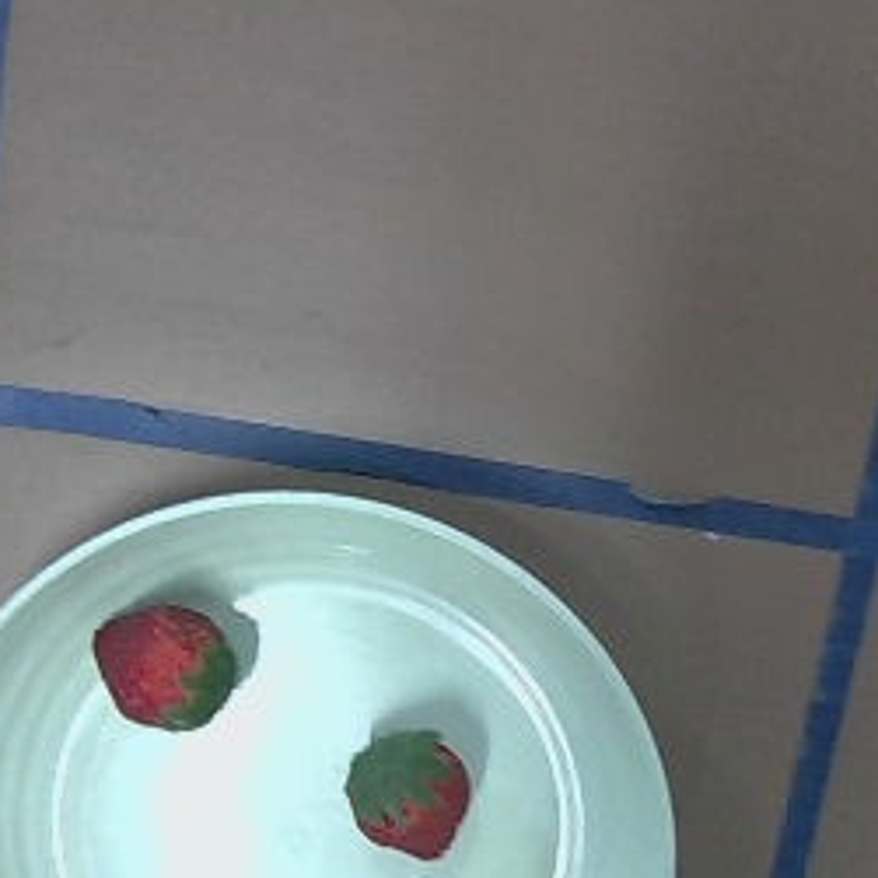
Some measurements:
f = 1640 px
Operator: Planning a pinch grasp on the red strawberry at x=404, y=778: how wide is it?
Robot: 1.2in wide.
